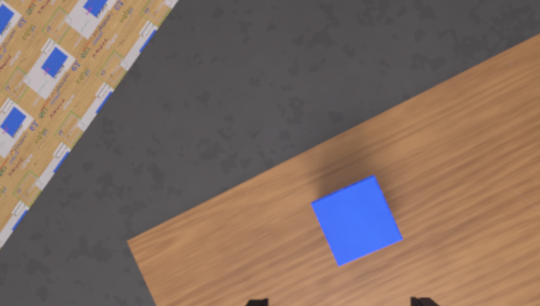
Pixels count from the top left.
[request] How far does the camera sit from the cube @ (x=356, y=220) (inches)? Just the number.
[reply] 8.2
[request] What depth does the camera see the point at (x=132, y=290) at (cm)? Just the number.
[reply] 27.5
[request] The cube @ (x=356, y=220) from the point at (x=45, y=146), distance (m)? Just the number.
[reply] 1.384
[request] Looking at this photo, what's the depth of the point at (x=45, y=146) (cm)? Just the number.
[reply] 136.5
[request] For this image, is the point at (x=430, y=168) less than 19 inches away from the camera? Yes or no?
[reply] yes
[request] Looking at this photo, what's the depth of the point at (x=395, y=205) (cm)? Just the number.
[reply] 24.1
